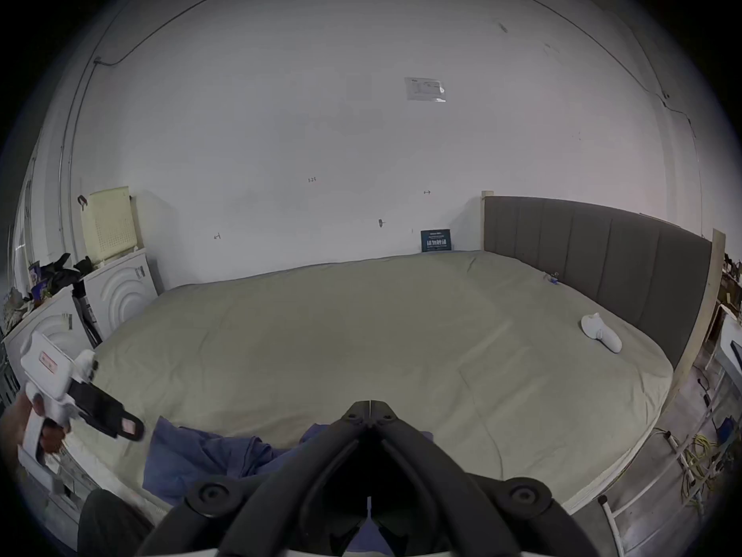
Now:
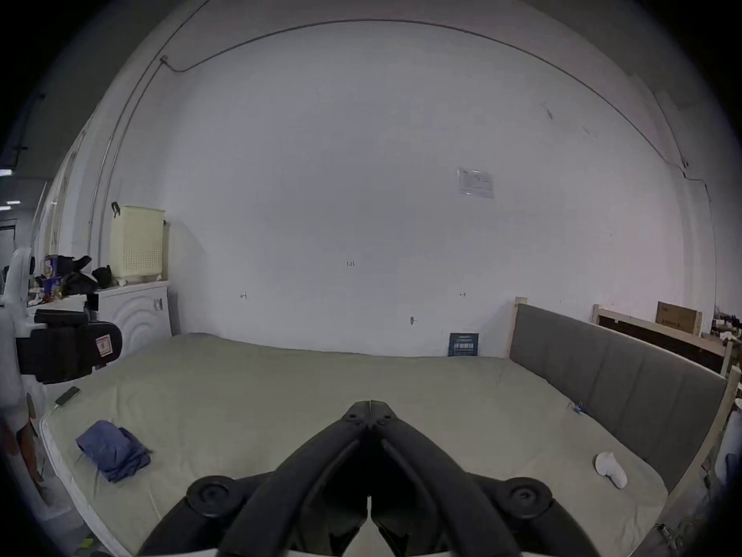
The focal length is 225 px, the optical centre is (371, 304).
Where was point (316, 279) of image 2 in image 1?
[281, 201]
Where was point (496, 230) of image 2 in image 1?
[452, 129]
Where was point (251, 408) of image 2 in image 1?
[233, 319]
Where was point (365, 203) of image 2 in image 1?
[317, 122]
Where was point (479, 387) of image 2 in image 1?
[451, 270]
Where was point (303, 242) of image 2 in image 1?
[263, 170]
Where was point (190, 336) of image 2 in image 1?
[175, 292]
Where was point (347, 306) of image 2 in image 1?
[315, 220]
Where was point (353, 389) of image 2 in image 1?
[327, 285]
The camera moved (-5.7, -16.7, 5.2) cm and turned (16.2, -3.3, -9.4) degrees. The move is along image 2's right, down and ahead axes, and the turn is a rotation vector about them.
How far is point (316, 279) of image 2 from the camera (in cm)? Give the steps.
Same point in image 1: (281, 201)
Lens distortion: too large to triangulate
Depth ≈ 117.9 cm
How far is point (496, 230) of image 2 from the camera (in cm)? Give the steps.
Same point in image 1: (452, 129)
Lens distortion: too large to triangulate
Depth ≈ 110.2 cm
